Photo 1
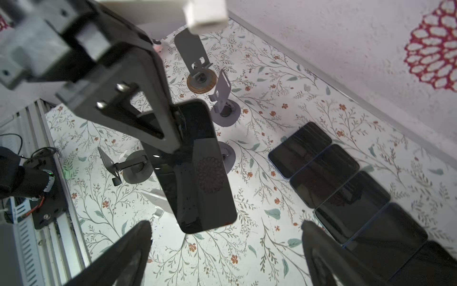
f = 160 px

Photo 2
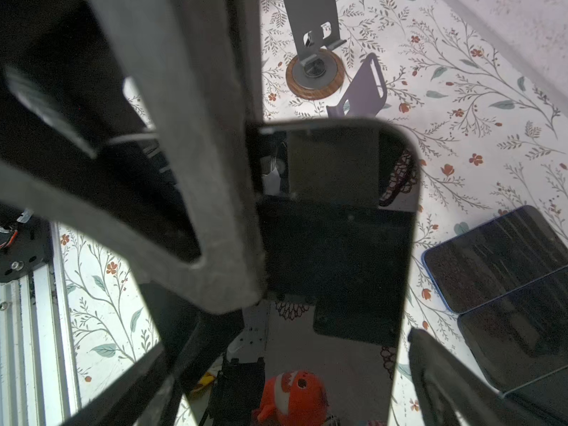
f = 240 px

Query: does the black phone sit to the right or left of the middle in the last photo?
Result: right
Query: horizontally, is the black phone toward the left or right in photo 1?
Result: right
